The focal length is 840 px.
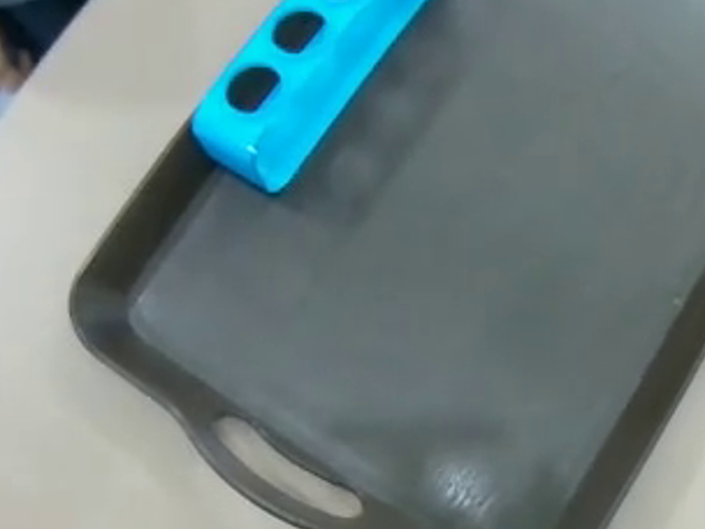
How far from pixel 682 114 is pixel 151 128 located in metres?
0.299

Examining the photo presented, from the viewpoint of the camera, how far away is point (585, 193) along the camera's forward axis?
43.0 cm

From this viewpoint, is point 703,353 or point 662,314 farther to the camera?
point 662,314

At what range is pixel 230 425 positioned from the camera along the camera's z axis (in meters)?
0.416

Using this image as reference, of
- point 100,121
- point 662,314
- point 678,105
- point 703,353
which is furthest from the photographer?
point 100,121

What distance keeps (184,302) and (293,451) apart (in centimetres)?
9.8

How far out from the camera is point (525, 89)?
44.9 centimetres

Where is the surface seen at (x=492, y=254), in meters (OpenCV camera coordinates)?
(0.071, -0.006, 0.426)

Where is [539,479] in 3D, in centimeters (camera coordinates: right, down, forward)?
(9.0, 10.4, 39.4)

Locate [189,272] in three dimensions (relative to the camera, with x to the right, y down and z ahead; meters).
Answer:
(-0.087, 0.004, 0.441)

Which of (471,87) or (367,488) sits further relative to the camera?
(471,87)

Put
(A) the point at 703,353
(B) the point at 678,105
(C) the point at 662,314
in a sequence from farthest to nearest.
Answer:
(B) the point at 678,105 → (C) the point at 662,314 → (A) the point at 703,353

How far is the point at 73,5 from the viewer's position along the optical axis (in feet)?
2.163

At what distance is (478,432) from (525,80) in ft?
0.635

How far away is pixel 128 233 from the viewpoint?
1.404 ft

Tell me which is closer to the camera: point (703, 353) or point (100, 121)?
point (703, 353)

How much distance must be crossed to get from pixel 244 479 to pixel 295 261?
0.118 meters

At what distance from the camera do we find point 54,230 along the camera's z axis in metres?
0.462

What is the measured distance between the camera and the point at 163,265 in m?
0.445

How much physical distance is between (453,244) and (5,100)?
1.406 meters

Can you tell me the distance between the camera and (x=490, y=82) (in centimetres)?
45.2

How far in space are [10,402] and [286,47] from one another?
0.243 m

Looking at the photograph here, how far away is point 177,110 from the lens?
18.66 inches
